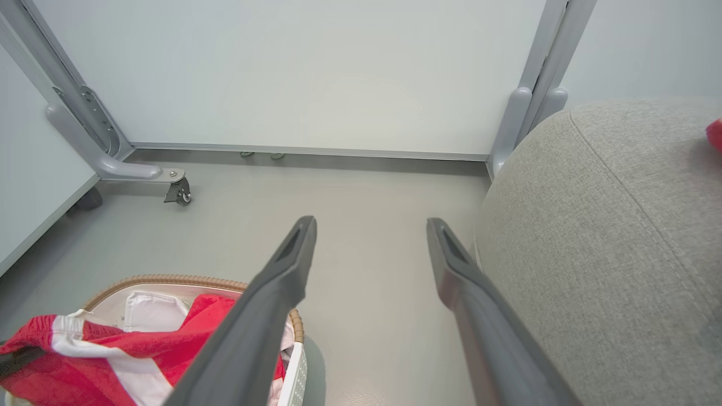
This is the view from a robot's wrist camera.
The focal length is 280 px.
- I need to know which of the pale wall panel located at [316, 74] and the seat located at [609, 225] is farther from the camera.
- the pale wall panel
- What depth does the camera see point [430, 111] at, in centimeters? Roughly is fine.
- 59 cm
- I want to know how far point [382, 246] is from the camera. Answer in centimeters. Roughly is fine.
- 57 cm
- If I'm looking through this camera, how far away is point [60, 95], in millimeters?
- 571 mm
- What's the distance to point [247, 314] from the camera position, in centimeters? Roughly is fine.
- 7 cm
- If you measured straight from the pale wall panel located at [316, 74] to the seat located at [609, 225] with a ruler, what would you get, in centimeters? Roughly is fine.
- 53 cm
